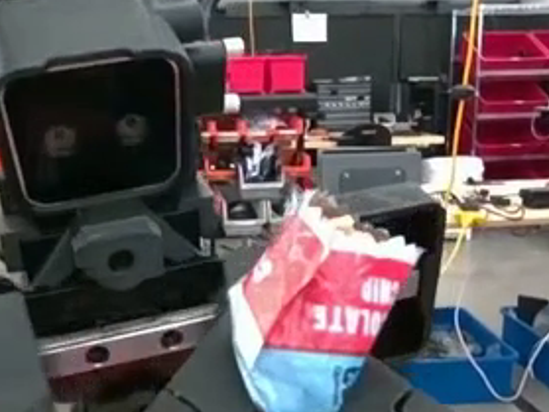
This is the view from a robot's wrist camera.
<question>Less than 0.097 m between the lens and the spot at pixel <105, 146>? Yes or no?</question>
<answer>No</answer>
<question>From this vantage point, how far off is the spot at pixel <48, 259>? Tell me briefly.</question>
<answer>It's roughly 0.17 m from the lens.</answer>
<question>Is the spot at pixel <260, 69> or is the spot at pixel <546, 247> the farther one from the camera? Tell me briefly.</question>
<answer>That would be the spot at pixel <546, 247>.</answer>
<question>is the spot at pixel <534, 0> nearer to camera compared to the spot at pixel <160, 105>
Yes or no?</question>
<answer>No</answer>
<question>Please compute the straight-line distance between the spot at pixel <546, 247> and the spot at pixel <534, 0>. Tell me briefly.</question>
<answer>Approximately 2.01 m.</answer>
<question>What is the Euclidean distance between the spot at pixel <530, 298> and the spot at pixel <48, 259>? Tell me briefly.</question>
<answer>Somewhere around 3.09 m.</answer>
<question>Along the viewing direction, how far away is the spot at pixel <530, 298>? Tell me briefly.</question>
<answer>Depth: 2.98 m.</answer>
